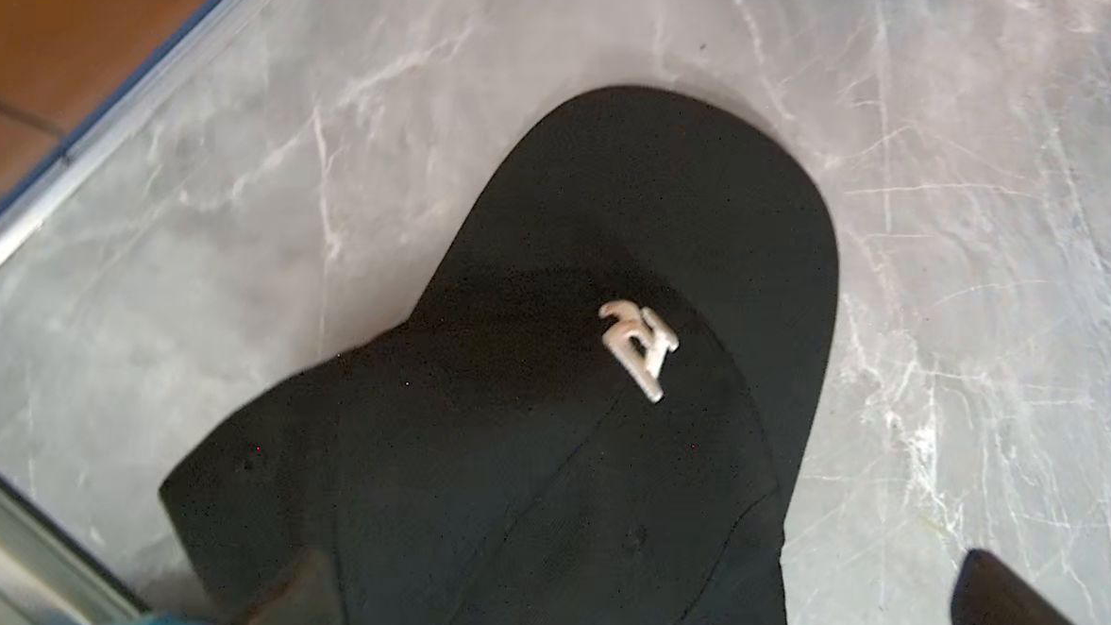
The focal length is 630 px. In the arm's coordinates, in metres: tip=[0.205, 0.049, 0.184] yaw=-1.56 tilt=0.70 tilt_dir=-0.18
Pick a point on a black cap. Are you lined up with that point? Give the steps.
Black cap: at (534, 467)
Going straight down, the gripper lands at: (603, 489)
Gap right in the image ~ -0.019 m
Gap up in the image ~ 0.006 m
Image right, in the arm's axes = (cos(yaw), sin(yaw)) = (cos(-1.56), sin(-1.56)) = (0.011, -1.000)
Image up, in the arm's axes = (-sin(yaw), cos(yaw)) = (1.000, 0.011)
Move = gap right * image right + gap up * image up = -0.019 * (0.011, -1.000) + 0.006 * (1.000, 0.011) = (0.006, 0.019) m
Goal = tip + move = (0.205, 0.049) + (0.006, 0.019) = (0.211, 0.068) m
Length of the move = sqrt(0.006**2 + 0.019**2) = 0.01992 m
Lined up (within 0.02 m)? 0.01992 < 0.02, so yes
